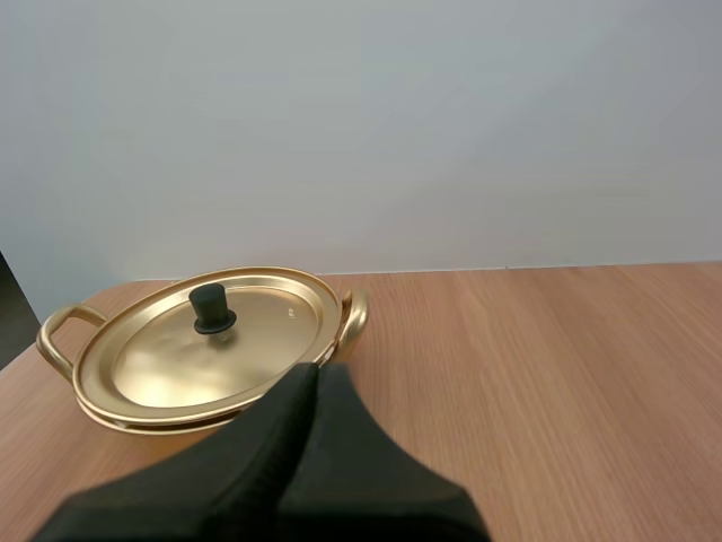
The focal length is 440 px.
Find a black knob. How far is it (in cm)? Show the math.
Position in the image: (211, 308)
Endpoints: (203, 285), (218, 332)
Apparent size = √((218 − 203)² + (332 − 285)²) = 49 px
True size ≈ 3.1 cm
Depth = focal length × true size ÷ apparent size = 440 × 3.1 ÷ 49 = 27.8 cm
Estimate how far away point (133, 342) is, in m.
0.29
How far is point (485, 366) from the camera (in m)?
0.35
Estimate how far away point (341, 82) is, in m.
0.41
